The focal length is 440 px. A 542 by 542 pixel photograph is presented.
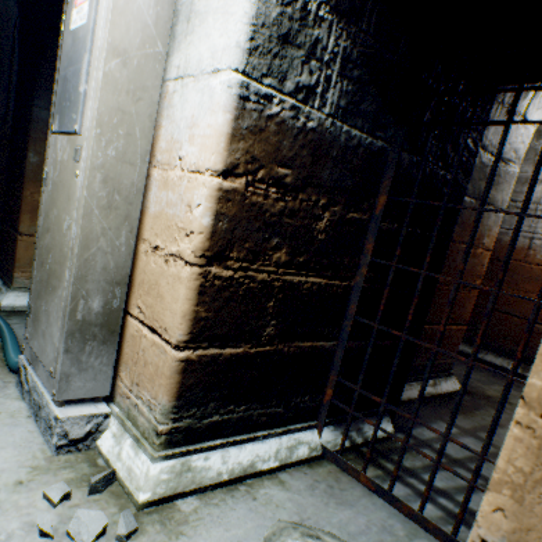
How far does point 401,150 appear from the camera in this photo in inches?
88.9

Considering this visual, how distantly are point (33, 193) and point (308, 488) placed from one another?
298cm

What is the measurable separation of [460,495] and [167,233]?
198cm

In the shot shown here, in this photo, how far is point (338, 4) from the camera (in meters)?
1.77

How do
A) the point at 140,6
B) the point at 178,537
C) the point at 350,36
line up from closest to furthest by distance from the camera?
the point at 178,537
the point at 140,6
the point at 350,36

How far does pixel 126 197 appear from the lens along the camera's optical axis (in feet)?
5.81

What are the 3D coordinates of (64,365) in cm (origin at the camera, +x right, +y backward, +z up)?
(-87, -175, -39)

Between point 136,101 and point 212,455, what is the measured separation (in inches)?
58.3

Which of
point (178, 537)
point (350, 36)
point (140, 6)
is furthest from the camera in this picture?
point (350, 36)

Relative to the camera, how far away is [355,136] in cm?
201

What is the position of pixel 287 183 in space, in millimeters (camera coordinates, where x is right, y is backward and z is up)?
(54, -1813, 342)

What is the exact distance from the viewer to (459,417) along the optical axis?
346 cm

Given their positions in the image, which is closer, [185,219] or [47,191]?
[185,219]

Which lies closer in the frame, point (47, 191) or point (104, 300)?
point (104, 300)

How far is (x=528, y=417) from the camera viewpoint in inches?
31.9

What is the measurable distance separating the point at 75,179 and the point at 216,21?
777mm

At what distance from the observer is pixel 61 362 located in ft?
5.69

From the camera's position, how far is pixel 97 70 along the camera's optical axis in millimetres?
1630

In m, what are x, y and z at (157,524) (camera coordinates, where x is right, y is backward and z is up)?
(-0.42, -1.52, -0.93)

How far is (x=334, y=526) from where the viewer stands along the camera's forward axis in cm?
179

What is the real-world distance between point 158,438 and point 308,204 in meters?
1.14

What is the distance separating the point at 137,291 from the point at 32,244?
2.14 metres

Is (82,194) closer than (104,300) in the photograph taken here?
Yes
